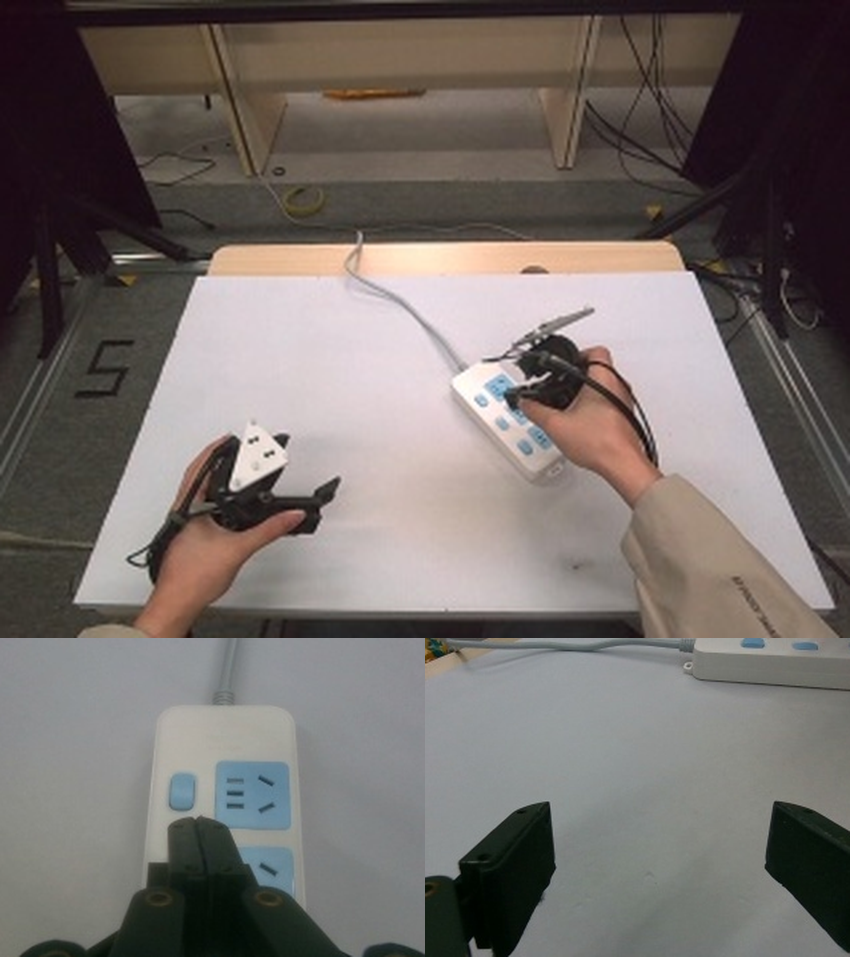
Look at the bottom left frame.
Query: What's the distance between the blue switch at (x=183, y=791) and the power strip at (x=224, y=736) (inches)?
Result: 1.4 in
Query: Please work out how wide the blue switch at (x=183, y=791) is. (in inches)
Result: 0.5 in
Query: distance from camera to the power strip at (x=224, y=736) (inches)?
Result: 6.6 in
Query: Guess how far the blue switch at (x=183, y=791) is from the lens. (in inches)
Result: 6.2 in
